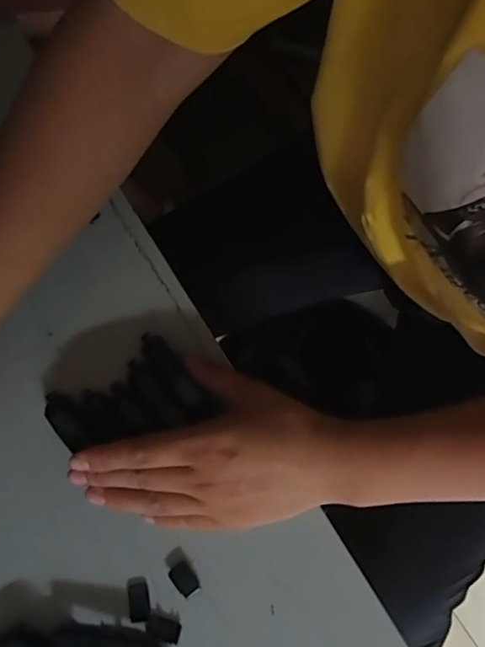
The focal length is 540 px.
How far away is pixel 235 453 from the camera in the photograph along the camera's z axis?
1.011 feet

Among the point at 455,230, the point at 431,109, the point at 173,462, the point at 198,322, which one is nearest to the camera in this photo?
the point at 431,109

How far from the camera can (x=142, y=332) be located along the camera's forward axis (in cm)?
37.0

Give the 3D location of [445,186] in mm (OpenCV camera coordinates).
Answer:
(98, -66, 259)

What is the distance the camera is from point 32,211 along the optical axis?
28.7cm

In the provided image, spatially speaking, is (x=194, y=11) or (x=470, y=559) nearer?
(x=194, y=11)

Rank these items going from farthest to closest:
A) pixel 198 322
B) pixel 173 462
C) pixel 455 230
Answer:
pixel 198 322
pixel 173 462
pixel 455 230

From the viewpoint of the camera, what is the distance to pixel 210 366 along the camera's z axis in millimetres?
356

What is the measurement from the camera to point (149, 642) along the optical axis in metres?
0.33

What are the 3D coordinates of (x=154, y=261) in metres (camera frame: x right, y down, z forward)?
(-0.063, -0.045, 0.388)

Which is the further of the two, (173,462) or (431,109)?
(173,462)

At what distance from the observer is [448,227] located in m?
0.27

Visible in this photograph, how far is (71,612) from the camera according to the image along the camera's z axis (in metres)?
0.34

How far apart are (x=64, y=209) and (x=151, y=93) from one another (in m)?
0.08

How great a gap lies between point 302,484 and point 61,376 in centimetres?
17.6

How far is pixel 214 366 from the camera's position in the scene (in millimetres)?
355

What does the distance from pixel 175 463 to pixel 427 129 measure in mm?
219

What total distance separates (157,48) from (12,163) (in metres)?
0.09

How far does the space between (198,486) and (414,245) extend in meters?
0.20

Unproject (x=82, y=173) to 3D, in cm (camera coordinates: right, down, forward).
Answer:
(-8.6, -8.1, 29.2)

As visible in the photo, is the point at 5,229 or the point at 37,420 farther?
the point at 37,420

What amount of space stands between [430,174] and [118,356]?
22.7 centimetres

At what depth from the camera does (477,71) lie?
219 mm
